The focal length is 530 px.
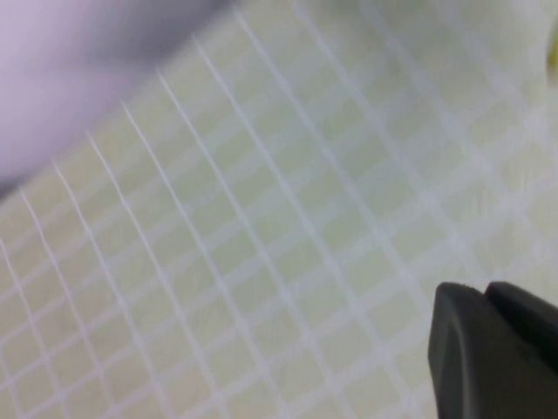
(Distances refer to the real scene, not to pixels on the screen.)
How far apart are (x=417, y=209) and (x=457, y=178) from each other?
42mm

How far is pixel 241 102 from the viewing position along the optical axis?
532 millimetres

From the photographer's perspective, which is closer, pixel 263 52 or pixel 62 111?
pixel 263 52

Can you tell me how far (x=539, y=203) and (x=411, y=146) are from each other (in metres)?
0.11

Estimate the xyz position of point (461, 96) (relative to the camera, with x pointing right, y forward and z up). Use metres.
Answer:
(0.162, 0.464, 0.109)

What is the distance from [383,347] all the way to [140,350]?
232 mm

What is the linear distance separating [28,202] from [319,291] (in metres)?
0.35

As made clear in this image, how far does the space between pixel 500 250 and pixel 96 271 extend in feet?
1.27

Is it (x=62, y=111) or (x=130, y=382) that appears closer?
(x=130, y=382)

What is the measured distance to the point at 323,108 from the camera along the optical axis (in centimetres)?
50.3

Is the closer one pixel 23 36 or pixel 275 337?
pixel 275 337

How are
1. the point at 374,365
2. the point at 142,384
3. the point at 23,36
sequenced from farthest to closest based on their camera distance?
the point at 23,36 > the point at 142,384 > the point at 374,365

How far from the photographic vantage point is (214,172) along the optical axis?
1.735 ft

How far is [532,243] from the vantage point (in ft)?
1.41

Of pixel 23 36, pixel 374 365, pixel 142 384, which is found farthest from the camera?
pixel 23 36

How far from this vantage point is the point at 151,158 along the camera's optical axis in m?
0.56

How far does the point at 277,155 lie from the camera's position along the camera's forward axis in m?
0.51

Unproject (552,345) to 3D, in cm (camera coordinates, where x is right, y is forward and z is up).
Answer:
(4.5, 8.6, -2.0)

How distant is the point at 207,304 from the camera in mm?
504

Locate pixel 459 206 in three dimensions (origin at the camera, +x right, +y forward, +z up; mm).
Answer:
(155, 450, 13)

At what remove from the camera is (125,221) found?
0.55 meters

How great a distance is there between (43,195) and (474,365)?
590 mm

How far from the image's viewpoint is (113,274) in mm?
542
